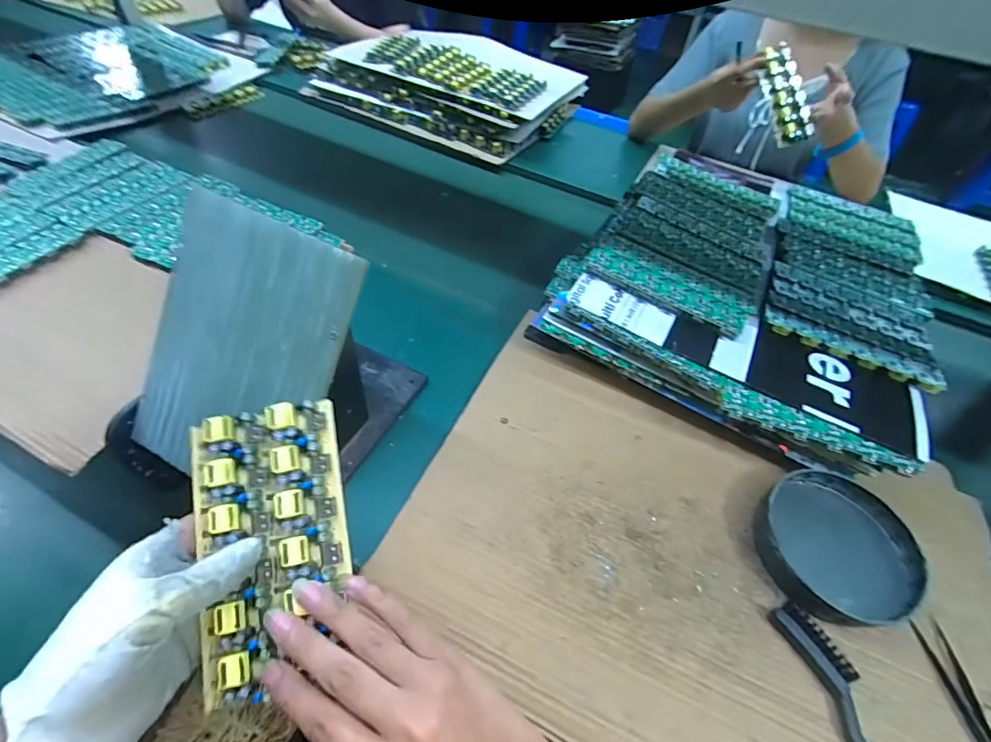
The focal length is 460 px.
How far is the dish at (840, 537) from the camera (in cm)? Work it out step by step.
Opposite edges: (755, 548), (920, 548)
Actual span ≈ 15.1 cm
Span in pixels = 920 - 755 = 165 px
Depth = focal length * actual span / span in pixels = 460 * 15.1 / 165 = 42.1 cm
